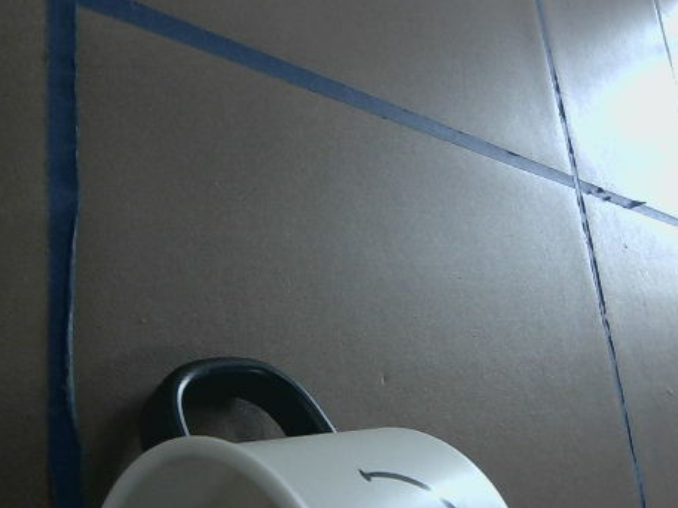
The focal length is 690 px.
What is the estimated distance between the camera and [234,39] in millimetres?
287

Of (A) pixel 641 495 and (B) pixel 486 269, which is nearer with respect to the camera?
(B) pixel 486 269

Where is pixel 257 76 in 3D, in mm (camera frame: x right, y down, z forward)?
(-34, -75, 290)

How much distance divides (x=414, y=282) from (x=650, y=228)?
0.382 metres

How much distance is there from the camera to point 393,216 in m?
0.336

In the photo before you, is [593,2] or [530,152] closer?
[530,152]

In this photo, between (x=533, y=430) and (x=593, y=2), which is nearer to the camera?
(x=533, y=430)

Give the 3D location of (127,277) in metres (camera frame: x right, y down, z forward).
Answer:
(-0.068, 0.007, 0.225)

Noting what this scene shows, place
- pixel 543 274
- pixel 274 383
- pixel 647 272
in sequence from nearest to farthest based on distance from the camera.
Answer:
1. pixel 274 383
2. pixel 543 274
3. pixel 647 272

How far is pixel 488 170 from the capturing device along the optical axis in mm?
419

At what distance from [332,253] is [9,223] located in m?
0.131

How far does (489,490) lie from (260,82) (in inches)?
7.27

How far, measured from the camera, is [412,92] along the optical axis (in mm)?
377

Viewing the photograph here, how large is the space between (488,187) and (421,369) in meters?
0.140

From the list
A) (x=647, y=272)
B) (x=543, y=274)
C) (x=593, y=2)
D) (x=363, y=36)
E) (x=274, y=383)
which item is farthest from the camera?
(x=593, y=2)

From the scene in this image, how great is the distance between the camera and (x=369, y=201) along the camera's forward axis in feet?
1.067

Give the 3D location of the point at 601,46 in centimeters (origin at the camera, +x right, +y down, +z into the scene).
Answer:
(25.0, -19.8, 64.6)

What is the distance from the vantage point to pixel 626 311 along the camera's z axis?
52.8 cm

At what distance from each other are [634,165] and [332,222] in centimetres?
43.4

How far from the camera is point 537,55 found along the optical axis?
0.524m

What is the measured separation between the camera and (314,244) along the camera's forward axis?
0.954 ft

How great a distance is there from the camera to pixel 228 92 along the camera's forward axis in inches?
10.85

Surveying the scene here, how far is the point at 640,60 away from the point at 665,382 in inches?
14.65
